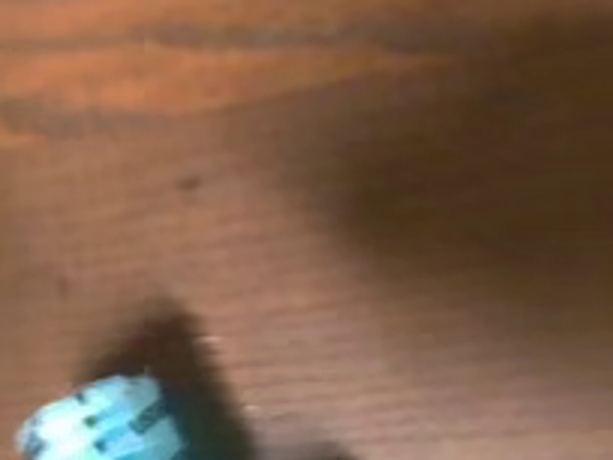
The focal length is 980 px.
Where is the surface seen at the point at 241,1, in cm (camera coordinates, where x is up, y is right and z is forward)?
(5.1, -1.5, 22.5)

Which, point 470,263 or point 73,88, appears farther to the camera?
point 73,88

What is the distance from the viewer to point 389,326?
0.20m

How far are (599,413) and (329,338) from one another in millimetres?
53

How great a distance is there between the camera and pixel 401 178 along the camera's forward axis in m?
0.21

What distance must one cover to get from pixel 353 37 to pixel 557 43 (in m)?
0.04

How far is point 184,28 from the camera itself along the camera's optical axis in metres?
0.23

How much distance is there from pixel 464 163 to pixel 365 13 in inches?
1.56

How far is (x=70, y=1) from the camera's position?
0.24 metres

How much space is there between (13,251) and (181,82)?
2.24 inches

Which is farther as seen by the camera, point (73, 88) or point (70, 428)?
point (73, 88)

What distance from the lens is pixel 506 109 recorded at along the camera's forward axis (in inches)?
8.15

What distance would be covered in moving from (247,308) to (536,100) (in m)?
0.07

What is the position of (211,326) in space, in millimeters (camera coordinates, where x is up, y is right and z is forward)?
(-21, -21, 214)

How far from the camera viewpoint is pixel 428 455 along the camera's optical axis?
0.20 metres

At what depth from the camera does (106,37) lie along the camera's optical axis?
0.761ft

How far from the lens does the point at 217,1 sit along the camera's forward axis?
22.6cm

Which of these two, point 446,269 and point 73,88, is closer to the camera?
point 446,269

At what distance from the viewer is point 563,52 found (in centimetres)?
20.6

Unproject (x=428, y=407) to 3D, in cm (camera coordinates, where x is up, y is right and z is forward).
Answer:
(-3.6, 2.4, 20.0)

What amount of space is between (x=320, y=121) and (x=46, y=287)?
0.242 feet
